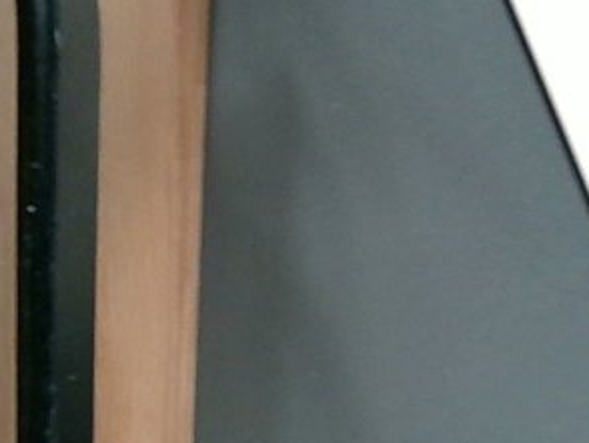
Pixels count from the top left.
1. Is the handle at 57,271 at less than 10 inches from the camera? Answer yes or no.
yes
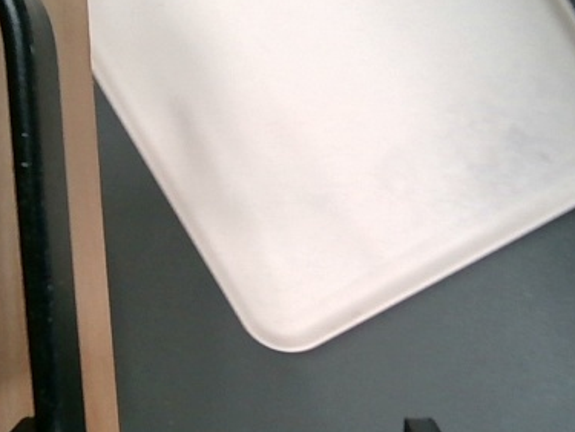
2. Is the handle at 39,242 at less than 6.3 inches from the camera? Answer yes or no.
yes
